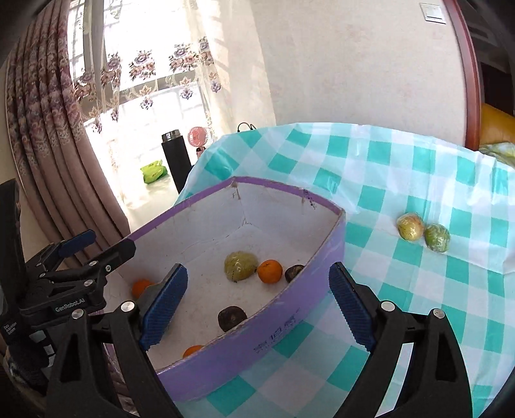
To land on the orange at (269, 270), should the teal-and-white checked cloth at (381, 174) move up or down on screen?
down

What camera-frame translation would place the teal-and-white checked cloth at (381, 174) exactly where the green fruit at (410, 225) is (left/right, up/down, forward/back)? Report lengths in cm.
right by 0.5 centimeters; down by 11.1 centimeters; back by 9.0 centimeters

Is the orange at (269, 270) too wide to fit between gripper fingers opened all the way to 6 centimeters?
nope

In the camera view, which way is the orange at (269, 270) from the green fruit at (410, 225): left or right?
left

